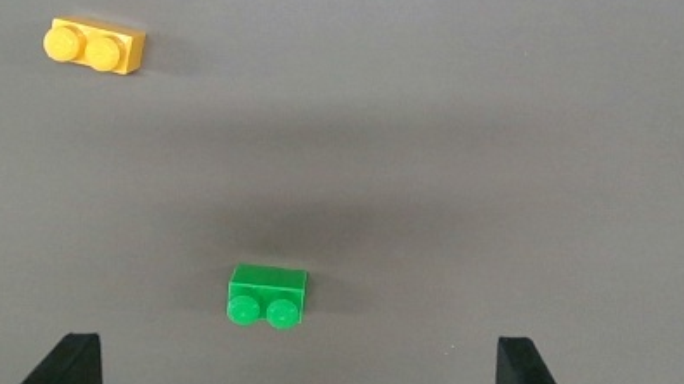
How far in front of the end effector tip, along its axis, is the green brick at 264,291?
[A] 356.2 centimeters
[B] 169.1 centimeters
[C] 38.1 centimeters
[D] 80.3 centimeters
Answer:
C
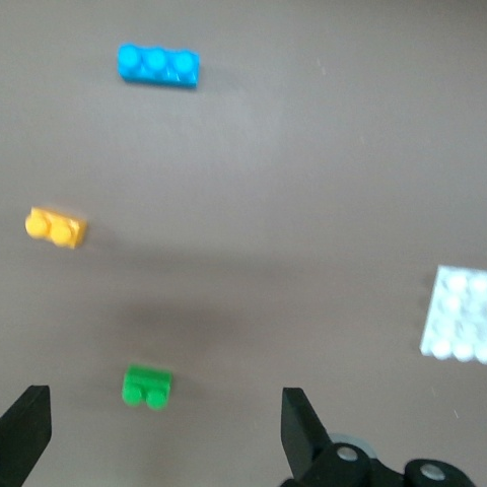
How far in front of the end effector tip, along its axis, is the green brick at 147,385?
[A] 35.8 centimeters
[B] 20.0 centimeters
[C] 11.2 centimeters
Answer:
A
